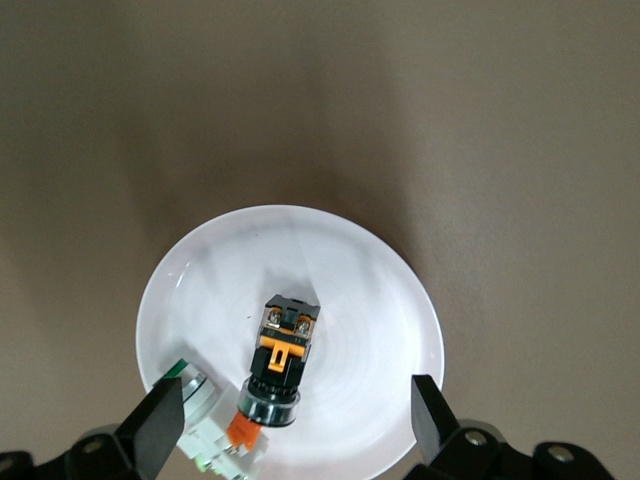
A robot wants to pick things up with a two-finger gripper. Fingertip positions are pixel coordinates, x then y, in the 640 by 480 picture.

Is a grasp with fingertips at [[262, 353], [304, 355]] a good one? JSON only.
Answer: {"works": false, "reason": "too_narrow"}

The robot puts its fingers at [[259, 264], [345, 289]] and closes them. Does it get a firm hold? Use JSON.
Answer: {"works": false, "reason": "misses"}

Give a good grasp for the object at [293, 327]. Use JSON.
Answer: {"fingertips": [[244, 338], [327, 361]]}

